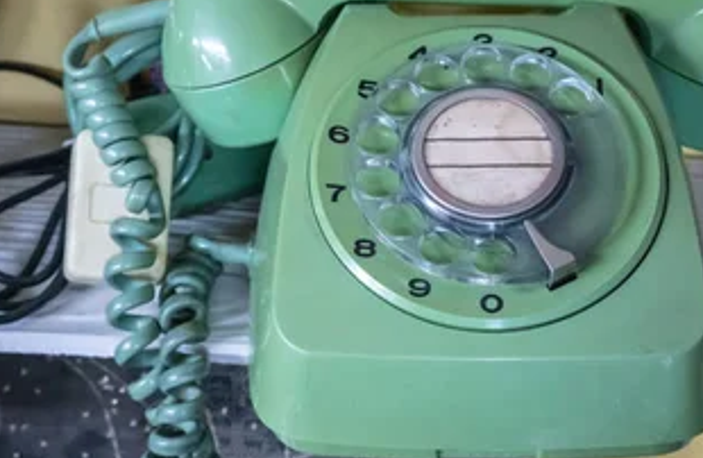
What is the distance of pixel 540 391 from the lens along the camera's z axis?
1.63ft

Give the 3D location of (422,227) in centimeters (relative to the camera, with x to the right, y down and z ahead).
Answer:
(3, 0, 53)

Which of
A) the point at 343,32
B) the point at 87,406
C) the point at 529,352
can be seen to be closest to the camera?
the point at 529,352

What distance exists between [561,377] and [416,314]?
0.21 ft

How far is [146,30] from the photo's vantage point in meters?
0.64

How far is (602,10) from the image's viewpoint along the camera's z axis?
0.58 metres

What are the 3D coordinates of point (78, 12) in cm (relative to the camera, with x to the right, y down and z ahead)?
(-16, -13, 76)

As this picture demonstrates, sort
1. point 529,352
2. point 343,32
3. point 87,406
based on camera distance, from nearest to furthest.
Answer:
point 529,352 → point 343,32 → point 87,406

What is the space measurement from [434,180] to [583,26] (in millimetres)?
116

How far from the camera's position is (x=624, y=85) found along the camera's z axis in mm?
561

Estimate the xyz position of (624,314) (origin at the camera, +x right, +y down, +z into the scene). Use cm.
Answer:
(11, 3, 50)

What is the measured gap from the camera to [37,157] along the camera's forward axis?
73cm

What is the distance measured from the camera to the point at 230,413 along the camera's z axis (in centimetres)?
81

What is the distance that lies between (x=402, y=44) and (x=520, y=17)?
6 centimetres

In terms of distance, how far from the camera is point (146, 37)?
0.64 m

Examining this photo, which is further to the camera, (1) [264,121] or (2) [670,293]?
(1) [264,121]

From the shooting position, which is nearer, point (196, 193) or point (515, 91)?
point (515, 91)

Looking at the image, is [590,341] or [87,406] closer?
[590,341]

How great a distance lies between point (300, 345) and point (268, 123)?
5.5 inches

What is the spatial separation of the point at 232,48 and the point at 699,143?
235mm

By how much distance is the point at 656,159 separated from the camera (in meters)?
0.54

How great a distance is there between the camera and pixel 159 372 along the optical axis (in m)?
0.59

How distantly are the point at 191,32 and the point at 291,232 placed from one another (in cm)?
11
